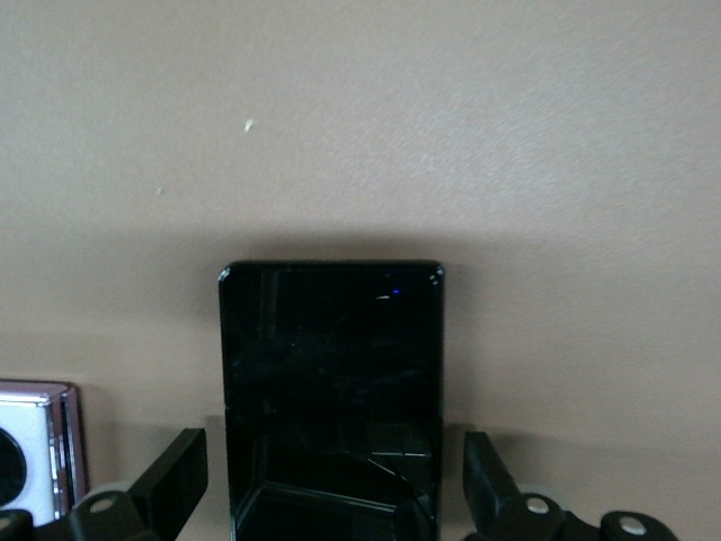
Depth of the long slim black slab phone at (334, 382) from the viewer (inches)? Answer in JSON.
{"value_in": 5.2}

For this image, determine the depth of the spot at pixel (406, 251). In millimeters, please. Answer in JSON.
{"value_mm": 139}

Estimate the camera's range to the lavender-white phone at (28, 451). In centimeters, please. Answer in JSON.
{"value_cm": 14.7}

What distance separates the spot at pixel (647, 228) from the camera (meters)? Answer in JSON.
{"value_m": 0.132}

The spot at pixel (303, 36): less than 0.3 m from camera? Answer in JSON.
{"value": true}

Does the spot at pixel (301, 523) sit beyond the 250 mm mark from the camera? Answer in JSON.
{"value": false}

